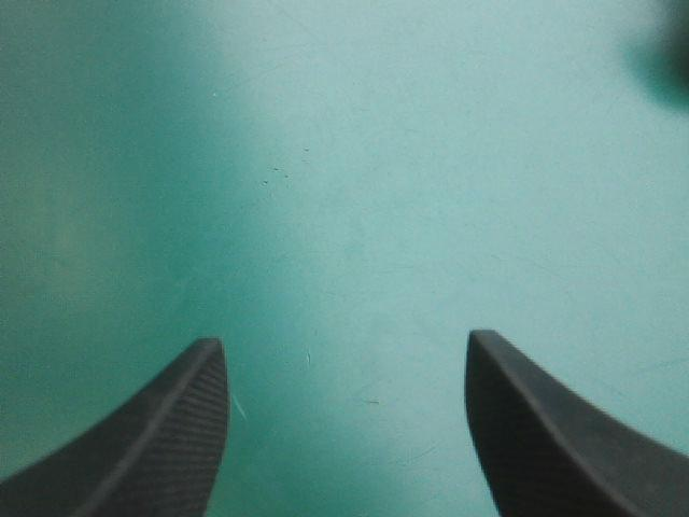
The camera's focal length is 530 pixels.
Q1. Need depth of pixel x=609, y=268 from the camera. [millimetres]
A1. About 382 millimetres.

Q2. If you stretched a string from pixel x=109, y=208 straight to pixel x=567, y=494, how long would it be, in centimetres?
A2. 40.0 centimetres

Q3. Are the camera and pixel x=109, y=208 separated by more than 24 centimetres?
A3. yes

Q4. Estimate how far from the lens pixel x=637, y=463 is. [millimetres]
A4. It's about 67 millimetres away.

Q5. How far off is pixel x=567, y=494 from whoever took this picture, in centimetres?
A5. Its depth is about 7.0 centimetres.

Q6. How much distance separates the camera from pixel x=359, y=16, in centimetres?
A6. It's about 47.8 centimetres away.

